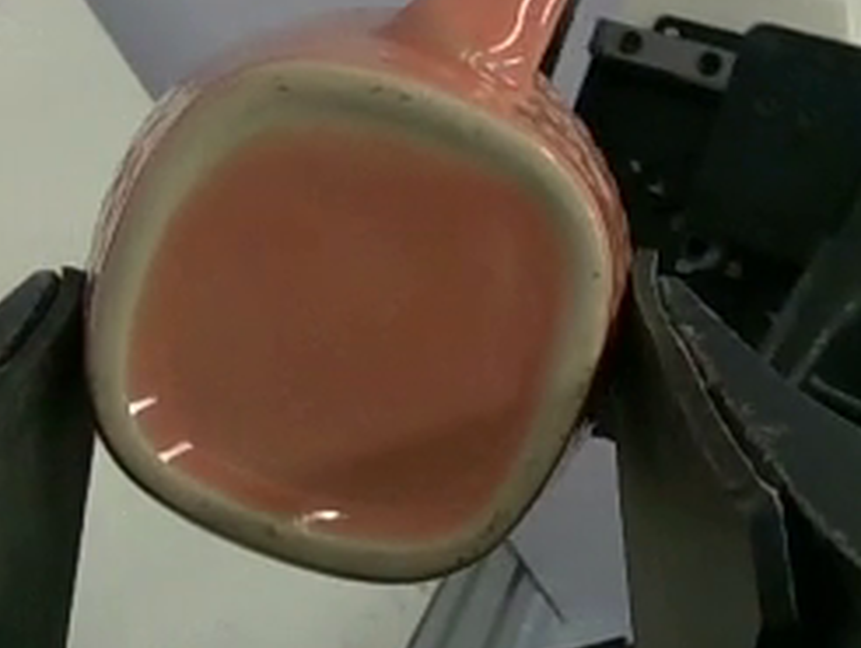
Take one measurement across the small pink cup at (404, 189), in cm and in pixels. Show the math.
Actual span ~ 4.3 cm
Endpoints: (116, 184), (613, 193)
Span in the image = sqrt((613 - 116)**2 + (193 - 184)**2) = 497 px
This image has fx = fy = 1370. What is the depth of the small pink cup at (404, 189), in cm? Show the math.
Depth = focal length * actual span / span in the image = 1370 * 4.3 / 497 = 11.9 cm
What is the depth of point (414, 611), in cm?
77.3
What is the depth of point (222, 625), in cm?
62.5
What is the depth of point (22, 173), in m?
0.699
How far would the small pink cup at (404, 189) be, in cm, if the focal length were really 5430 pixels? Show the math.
Depth = focal length * actual span / span in the image = 5430 * 4.3 / 497 = 47.0 cm
